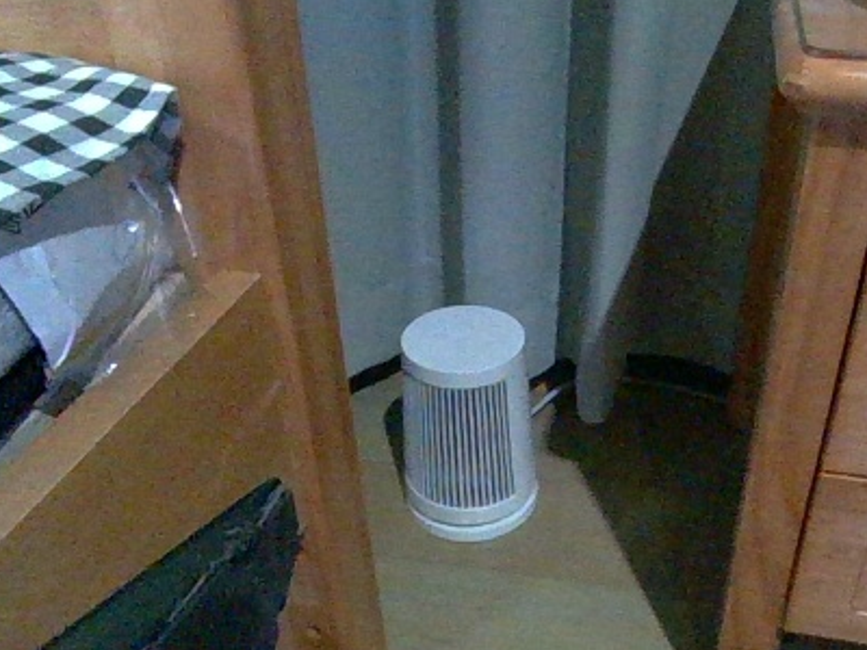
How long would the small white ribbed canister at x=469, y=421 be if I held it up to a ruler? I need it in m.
0.23 m
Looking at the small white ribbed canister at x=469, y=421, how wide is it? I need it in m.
0.12 m
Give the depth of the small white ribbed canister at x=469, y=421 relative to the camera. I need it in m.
0.78 m
